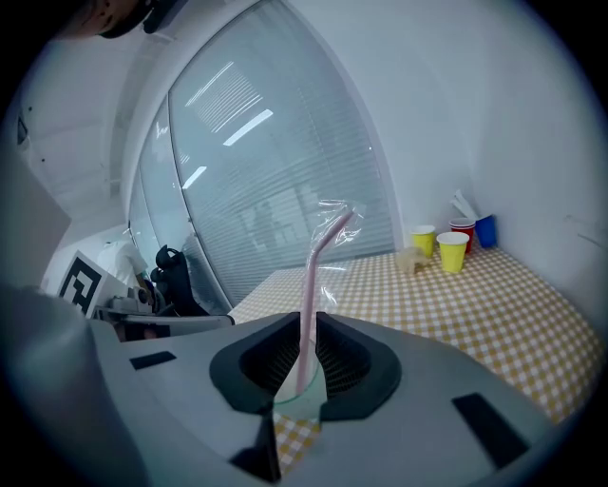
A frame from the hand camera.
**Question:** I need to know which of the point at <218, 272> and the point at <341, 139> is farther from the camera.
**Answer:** The point at <218, 272>.

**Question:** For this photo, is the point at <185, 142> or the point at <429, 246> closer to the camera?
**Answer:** The point at <429, 246>.

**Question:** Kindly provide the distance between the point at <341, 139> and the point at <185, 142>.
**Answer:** 95.7 cm.

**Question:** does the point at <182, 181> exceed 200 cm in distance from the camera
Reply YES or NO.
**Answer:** NO.

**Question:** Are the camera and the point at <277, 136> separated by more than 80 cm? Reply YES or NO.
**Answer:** NO.

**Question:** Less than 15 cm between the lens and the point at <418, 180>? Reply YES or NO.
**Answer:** NO.

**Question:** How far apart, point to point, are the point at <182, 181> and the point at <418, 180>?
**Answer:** 125.2 cm.

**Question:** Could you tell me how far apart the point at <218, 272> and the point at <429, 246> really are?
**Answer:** 114.2 cm.

